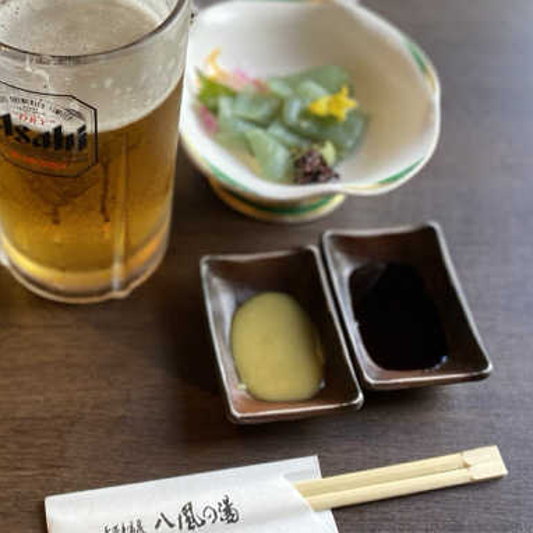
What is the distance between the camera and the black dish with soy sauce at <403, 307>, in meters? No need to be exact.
Around 0.41 m
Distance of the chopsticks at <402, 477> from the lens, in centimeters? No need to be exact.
Around 38 cm
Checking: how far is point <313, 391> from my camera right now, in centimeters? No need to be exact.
Around 39 cm
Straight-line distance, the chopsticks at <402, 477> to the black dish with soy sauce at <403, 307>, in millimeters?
Around 69 mm
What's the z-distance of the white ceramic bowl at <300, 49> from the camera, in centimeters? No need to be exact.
Around 49 cm
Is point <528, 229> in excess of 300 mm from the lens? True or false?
True
